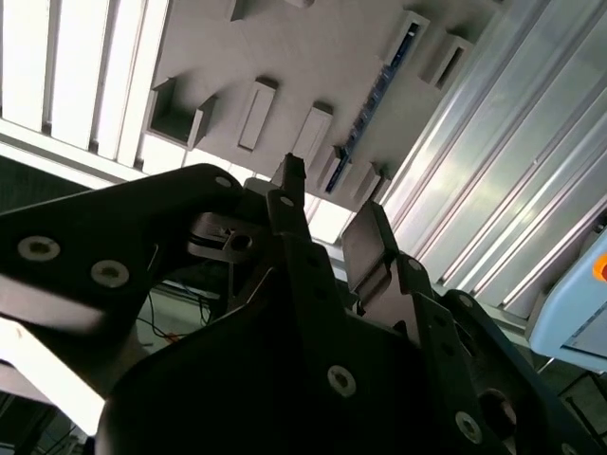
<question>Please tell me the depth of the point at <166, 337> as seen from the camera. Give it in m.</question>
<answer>1.433</answer>
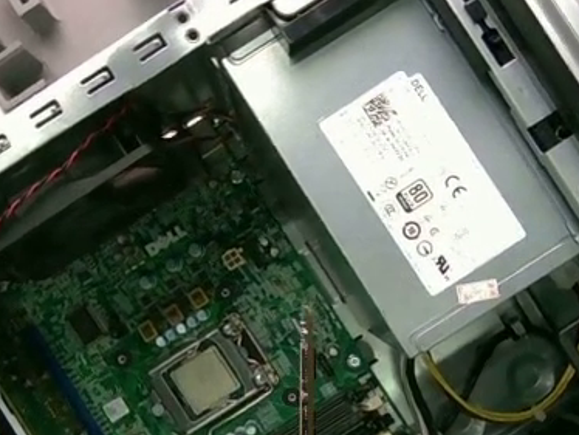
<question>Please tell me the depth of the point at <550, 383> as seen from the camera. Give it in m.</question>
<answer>0.375</answer>
